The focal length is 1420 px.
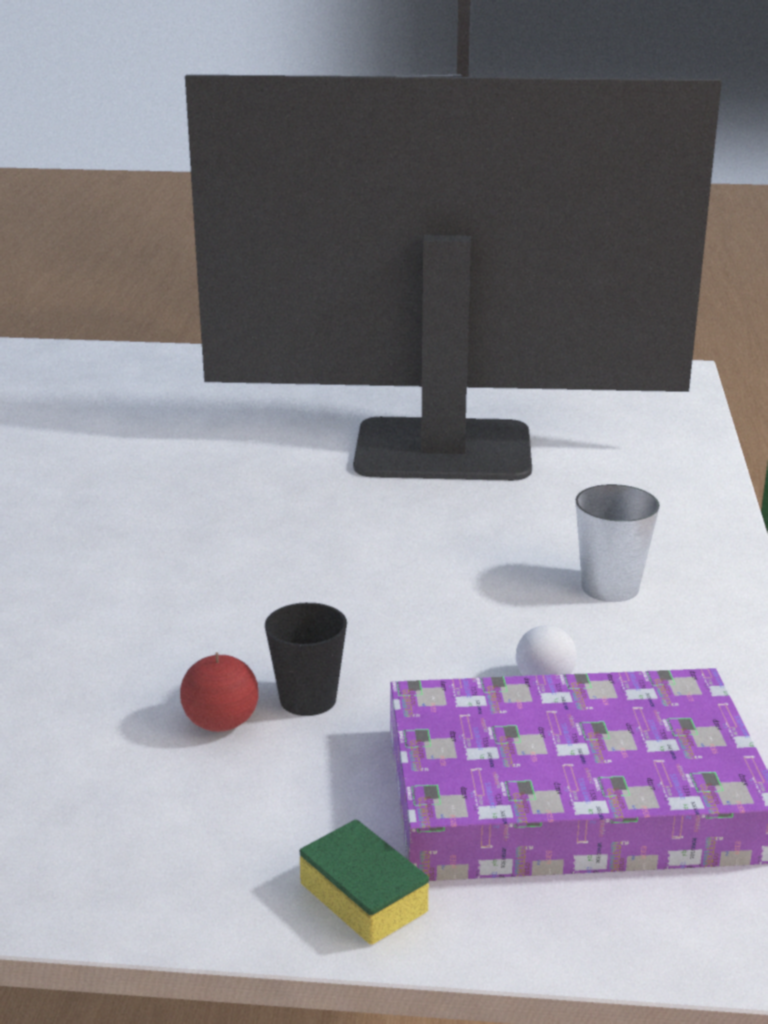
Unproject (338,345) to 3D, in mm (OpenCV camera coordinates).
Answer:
(-56, -204, 1733)

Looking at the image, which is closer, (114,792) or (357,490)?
(114,792)

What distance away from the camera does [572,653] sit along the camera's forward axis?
130.0 cm

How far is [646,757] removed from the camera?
3.732 feet

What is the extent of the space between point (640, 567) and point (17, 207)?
420.9 cm

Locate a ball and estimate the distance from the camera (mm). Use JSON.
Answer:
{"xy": [546, 652], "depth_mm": 1290}

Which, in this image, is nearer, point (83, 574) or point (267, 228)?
point (83, 574)

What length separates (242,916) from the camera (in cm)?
105.3

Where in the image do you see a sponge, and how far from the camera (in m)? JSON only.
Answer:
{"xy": [364, 881], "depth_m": 1.036}

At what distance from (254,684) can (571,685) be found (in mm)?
277

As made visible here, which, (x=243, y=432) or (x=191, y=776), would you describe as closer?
(x=191, y=776)

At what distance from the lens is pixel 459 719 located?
3.886ft

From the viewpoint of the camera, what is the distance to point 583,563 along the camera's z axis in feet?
4.783

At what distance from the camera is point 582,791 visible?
3.606 ft

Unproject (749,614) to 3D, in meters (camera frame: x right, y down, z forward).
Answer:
(0.371, 0.104, 1.437)

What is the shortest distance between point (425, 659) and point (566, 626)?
155 mm

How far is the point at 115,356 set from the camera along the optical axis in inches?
82.37

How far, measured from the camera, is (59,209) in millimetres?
5137

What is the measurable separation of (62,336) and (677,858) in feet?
10.359
